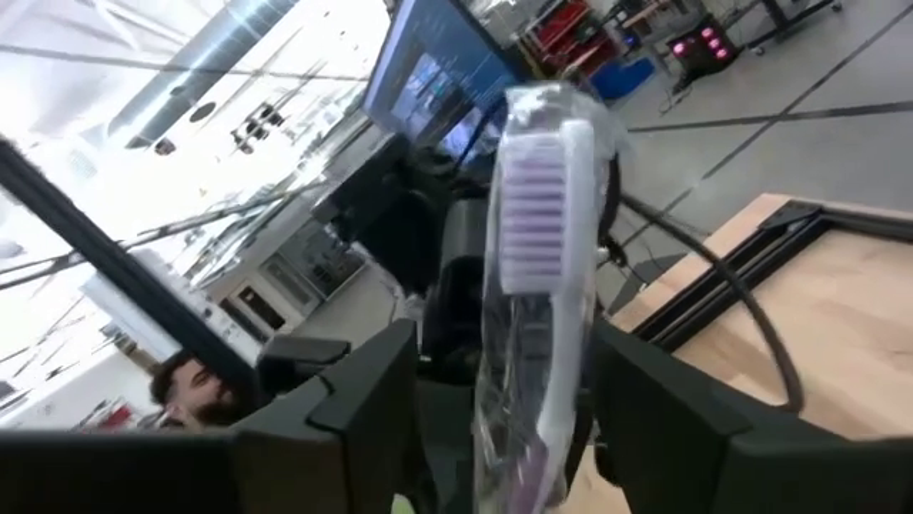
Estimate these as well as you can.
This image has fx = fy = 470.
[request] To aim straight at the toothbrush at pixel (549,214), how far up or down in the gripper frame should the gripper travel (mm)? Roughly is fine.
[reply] 34 millimetres up
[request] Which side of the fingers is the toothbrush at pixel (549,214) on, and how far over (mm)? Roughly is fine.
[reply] 6 millimetres right
